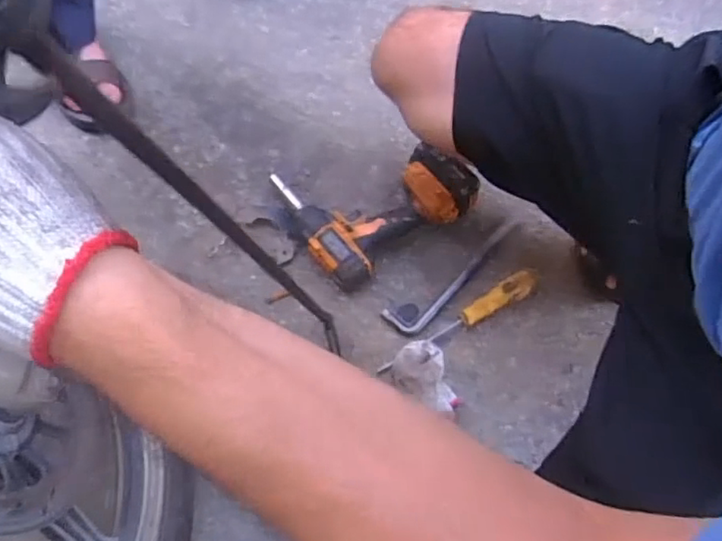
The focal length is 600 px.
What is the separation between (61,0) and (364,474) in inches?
36.43

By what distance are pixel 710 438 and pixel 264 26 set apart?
89.7cm

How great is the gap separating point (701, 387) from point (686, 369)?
0.02m

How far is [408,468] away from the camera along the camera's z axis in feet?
0.71

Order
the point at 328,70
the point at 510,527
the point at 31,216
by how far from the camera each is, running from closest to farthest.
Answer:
the point at 31,216
the point at 510,527
the point at 328,70

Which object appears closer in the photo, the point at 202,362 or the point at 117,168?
the point at 202,362

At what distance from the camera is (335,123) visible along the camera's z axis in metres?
0.95

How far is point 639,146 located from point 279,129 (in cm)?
56.9

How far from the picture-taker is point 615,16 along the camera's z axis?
3.365 feet

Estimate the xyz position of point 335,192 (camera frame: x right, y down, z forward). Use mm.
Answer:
(-40, -118, 907)

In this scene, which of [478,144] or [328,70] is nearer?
[478,144]

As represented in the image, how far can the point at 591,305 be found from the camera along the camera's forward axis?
0.84 m

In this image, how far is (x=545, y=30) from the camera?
0.62 metres

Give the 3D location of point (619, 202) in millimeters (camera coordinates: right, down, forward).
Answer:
(231, -61, 545)

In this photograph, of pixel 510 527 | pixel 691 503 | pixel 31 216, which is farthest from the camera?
pixel 691 503

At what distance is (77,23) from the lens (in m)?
0.90

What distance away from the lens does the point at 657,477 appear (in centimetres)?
41.8

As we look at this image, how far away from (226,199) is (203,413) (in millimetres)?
773

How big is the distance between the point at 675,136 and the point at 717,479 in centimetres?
29.2

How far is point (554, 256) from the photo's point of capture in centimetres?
87.0

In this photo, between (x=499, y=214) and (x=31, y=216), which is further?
(x=499, y=214)

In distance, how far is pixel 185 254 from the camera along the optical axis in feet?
2.83

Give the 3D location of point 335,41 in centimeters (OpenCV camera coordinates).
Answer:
(-4.4, -38.6, 101.1)
